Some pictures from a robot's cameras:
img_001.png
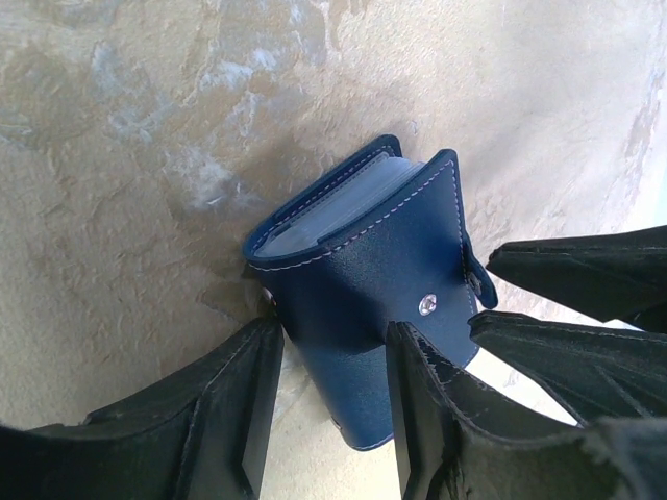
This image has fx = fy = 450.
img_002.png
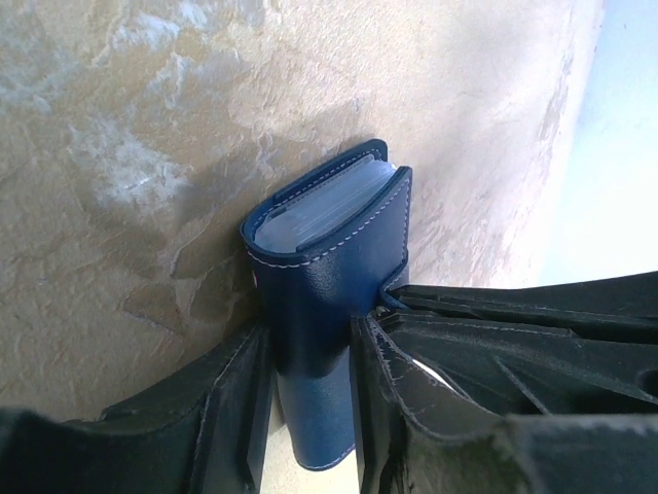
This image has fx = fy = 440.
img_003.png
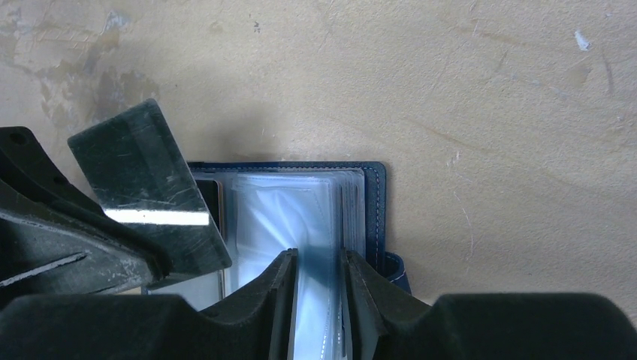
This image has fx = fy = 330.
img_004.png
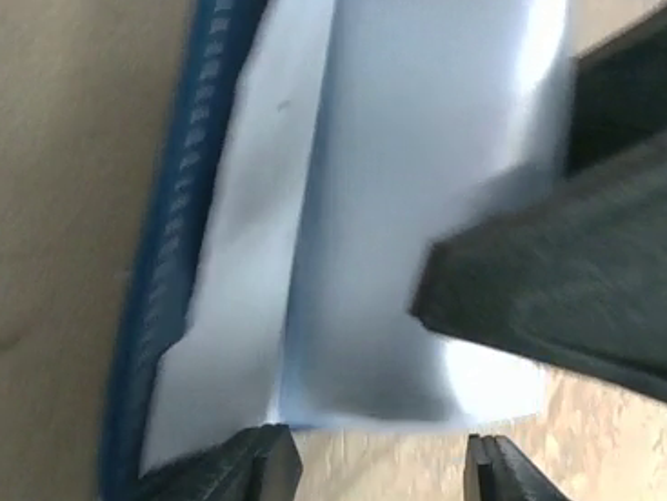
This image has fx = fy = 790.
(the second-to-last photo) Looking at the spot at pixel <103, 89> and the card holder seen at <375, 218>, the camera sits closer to the card holder seen at <375, 218>.
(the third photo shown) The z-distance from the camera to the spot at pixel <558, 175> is 12.7 centimeters.
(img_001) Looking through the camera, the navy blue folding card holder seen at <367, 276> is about 13.9 centimeters away.
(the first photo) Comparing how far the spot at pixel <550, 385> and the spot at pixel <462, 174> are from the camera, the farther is the spot at pixel <462, 174>.
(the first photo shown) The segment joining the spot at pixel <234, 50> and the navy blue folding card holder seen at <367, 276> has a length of 7.3 centimeters.
